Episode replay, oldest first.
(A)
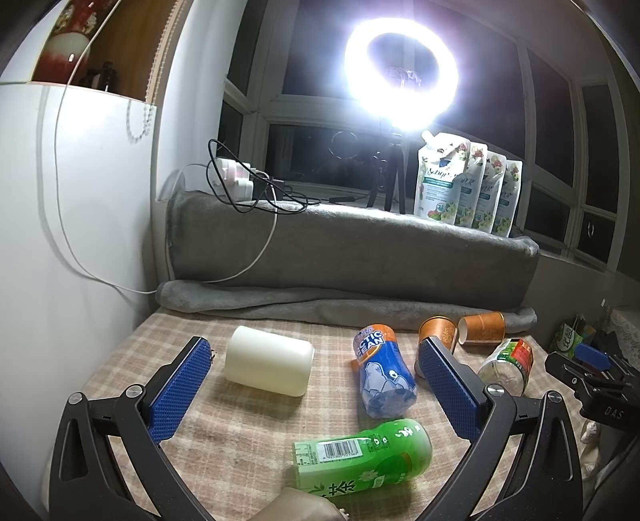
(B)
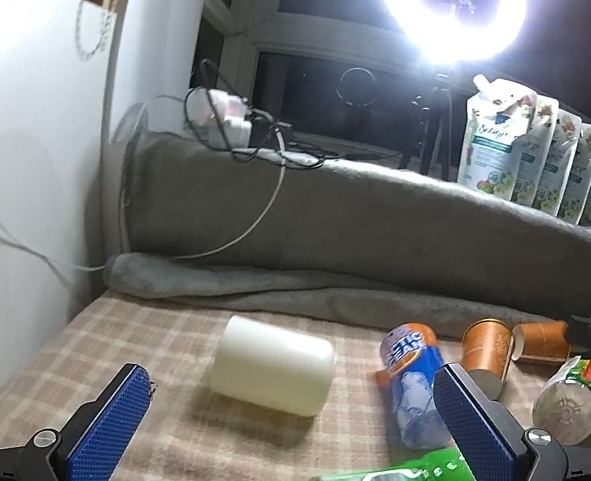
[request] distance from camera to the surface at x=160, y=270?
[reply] The distance between the lens and the surface at x=160, y=270 is 415 mm.
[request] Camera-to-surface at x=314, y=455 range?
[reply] The camera sees the surface at x=314, y=455 at a depth of 233 mm.
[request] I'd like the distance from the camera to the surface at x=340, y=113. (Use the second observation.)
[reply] Seen from the camera, the surface at x=340, y=113 lies at a depth of 1153 mm.
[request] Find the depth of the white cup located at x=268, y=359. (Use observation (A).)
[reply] The camera is separated from the white cup located at x=268, y=359 by 254 mm.
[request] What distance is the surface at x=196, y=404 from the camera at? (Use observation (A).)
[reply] The surface at x=196, y=404 is at a depth of 229 mm.
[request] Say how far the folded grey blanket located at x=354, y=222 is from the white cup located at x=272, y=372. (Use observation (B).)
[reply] As the crow flies, the folded grey blanket located at x=354, y=222 to the white cup located at x=272, y=372 is 241 mm.
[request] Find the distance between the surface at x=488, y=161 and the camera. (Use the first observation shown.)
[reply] Measured from the camera, the surface at x=488, y=161 is 485 mm away.
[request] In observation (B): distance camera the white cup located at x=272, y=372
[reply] The z-distance from the camera to the white cup located at x=272, y=372 is 251 mm.
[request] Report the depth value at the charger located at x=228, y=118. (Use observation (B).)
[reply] The estimated depth of the charger located at x=228, y=118 from the camera is 415 mm.
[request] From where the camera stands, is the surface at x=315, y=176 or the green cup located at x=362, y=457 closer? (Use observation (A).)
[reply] Between the green cup located at x=362, y=457 and the surface at x=315, y=176, the nearer to the camera turns out to be the green cup located at x=362, y=457.
